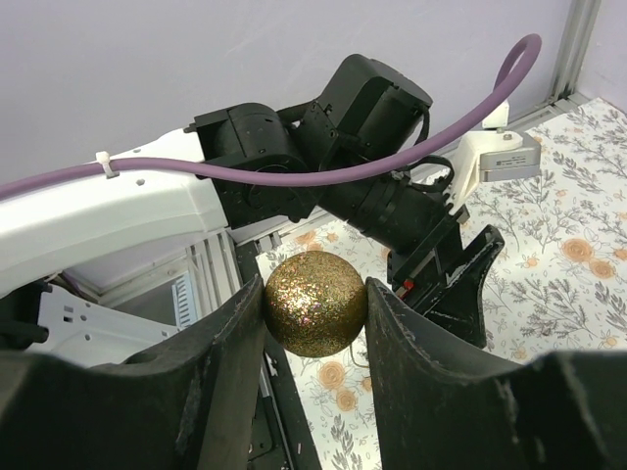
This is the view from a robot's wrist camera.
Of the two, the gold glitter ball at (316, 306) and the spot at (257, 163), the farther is the spot at (257, 163).
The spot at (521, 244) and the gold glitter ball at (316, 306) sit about fifty-six centimetres from each other.
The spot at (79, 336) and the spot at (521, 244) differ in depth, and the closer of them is the spot at (79, 336).
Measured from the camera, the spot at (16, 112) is forty-eight centimetres away.
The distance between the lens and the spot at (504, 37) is sixty-four centimetres.
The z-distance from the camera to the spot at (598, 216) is fifty-eight centimetres.
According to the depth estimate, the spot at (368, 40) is fifty-six centimetres from the camera.
